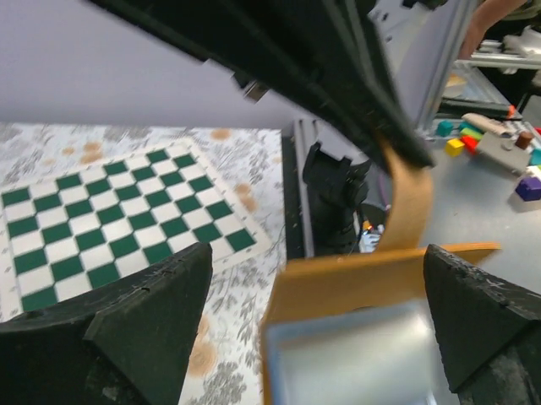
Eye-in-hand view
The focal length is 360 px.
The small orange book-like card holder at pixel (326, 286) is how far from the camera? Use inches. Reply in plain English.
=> About 6.1 inches from the camera.
